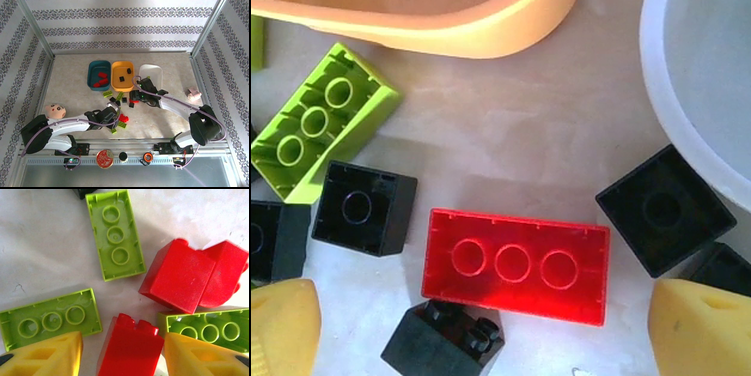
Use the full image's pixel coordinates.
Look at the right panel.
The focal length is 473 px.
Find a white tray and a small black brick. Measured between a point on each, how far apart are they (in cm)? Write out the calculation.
White tray: pixel (721, 73), depth ~ 17.2 cm
Small black brick: pixel (446, 349), depth ~ 15.4 cm
Offset across the image ~ 13.6 cm
Depth offset = 17.2 - 15.4 = 1.8 cm
Distance = sqrt(offset across the image**2 + depth offset**2) = sqrt(13.6**2 + 1.8**2) = 13.7 cm
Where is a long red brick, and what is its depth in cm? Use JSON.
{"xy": [515, 265], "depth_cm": 16.3}
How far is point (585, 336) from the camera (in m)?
0.17
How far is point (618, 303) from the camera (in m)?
0.17
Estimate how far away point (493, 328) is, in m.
0.17
